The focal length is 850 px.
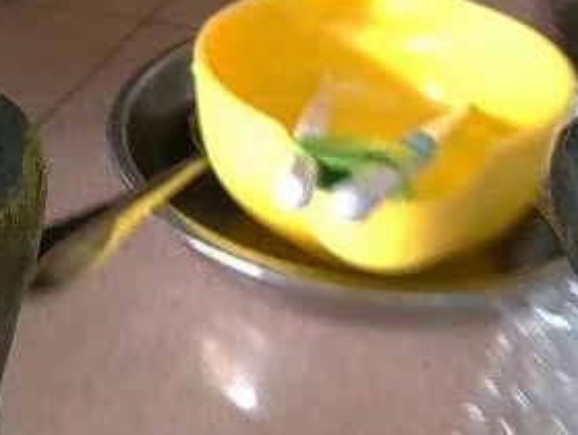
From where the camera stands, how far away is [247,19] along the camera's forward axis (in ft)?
0.86

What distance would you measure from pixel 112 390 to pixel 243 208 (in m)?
0.06

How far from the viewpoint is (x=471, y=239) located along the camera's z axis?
0.22m

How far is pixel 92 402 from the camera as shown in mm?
211

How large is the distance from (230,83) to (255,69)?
0.059ft

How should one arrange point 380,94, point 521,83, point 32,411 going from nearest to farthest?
point 32,411
point 521,83
point 380,94

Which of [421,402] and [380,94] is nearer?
[421,402]

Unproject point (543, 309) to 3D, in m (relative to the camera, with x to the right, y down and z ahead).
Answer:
(0.066, 0.023, 0.221)

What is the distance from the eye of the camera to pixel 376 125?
282 millimetres

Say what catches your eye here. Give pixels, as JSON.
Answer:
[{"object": "shallow metal dish", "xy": [214, 228]}]

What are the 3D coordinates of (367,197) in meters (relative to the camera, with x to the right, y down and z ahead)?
(0.017, -0.004, 0.181)

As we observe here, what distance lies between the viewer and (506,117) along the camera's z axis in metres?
0.26

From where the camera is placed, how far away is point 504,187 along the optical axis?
215 millimetres

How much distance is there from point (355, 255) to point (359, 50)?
10.8cm

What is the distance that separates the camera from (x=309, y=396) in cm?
21.6

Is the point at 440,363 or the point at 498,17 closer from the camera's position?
the point at 440,363

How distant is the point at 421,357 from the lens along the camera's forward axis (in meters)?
0.22
